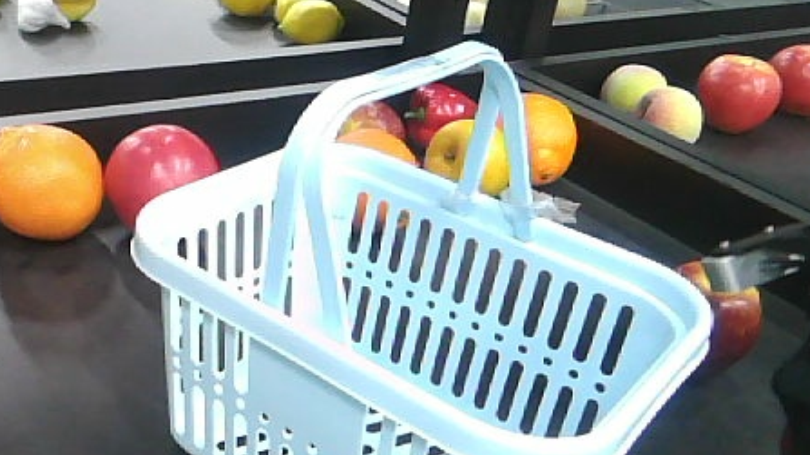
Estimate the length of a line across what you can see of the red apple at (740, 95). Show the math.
Real span ≈ 9.1 cm
Opposite edges: (740, 55), (740, 131)
Apparent span = 131 − 55 = 76 px
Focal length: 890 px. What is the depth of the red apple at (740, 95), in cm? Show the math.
Depth = focal length × real span ÷ apparent span = 890 × 9.1 ÷ 76 = 106.6 cm
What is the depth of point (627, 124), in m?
0.914
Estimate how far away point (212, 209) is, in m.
0.517
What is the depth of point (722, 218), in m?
0.819
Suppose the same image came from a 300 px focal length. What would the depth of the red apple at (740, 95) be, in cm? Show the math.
Depth = focal length × real span ÷ apparent span = 300 × 9.1 ÷ 76 = 35.9 cm
